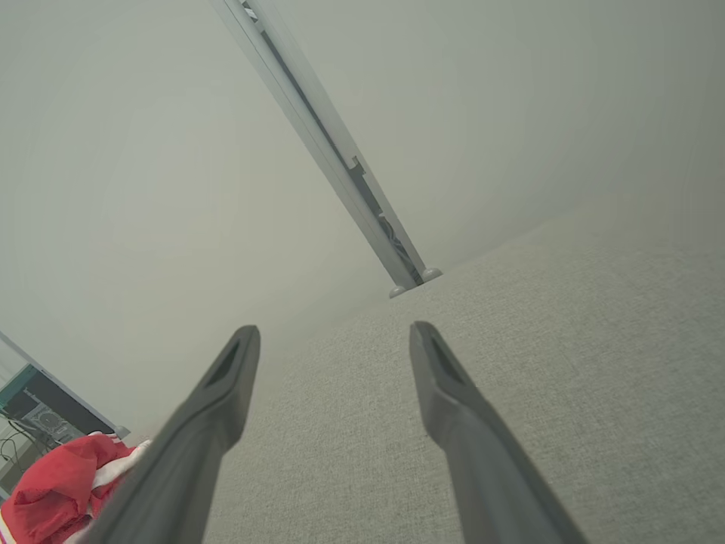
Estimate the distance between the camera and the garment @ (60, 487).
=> 33.0 centimeters.
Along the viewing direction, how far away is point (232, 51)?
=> 59.3 centimeters.
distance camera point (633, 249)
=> 30.7 centimeters.
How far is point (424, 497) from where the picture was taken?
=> 21.6 centimeters.
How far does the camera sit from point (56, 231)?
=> 72.7 centimeters.
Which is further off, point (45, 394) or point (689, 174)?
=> Point (45, 394).
